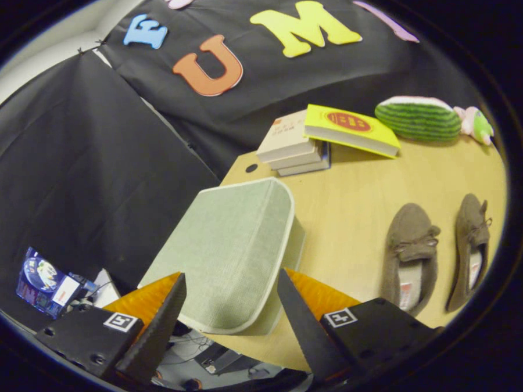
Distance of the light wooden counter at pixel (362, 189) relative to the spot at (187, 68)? approx 35.8 inches
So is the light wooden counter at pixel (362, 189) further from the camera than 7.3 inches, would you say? Yes
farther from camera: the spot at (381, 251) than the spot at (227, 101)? No
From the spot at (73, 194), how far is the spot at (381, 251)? They're about 47.6 inches apart.
